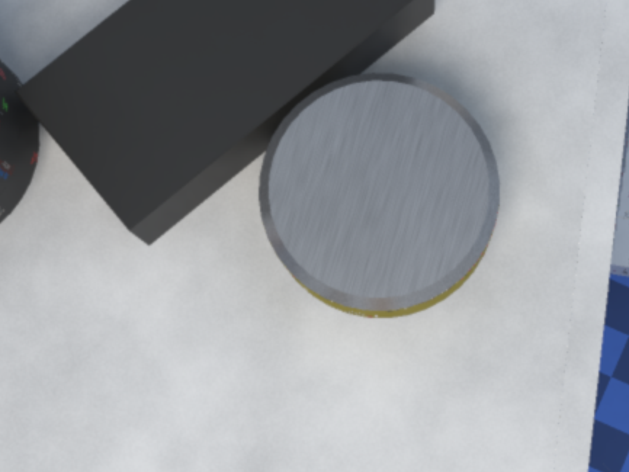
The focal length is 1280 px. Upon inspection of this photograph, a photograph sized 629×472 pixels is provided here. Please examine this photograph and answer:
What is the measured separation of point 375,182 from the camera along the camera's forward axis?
17.62 inches

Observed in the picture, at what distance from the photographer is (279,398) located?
473 millimetres

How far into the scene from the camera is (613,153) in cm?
47.7

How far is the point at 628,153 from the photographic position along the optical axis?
34.38 inches

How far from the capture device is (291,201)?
44.9 cm

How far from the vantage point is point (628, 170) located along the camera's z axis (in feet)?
2.86

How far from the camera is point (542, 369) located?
467 millimetres
